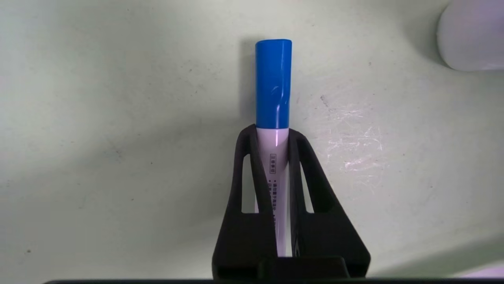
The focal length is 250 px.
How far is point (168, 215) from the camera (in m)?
0.14
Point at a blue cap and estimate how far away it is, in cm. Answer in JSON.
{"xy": [273, 49], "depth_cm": 13.0}
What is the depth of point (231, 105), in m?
0.13
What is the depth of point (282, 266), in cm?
7.4
